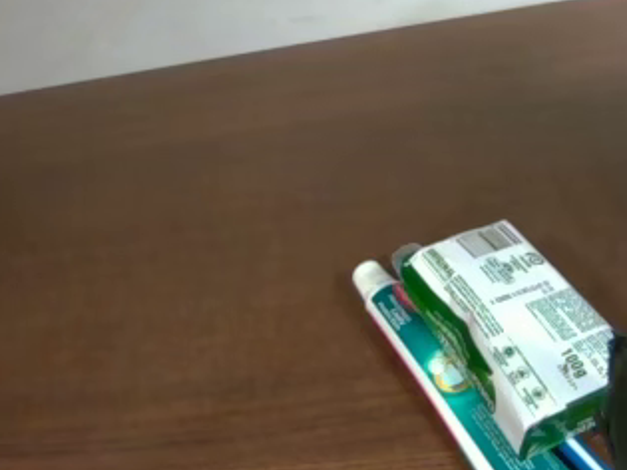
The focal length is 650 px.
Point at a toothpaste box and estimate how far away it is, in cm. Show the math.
Pixel: (516, 325)
Edges: (456, 237), (588, 426)
Apparent size = sqrt((588 - 456)^2 + (426 - 237)^2) = 231 px
Real size: about 8.6 cm
Distance from the camera = focal length * real size / apparent size = 650 * 8.6 / 231 = 24.2 cm
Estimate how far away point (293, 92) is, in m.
0.546
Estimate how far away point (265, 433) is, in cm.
27.8
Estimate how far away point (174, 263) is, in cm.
38.5
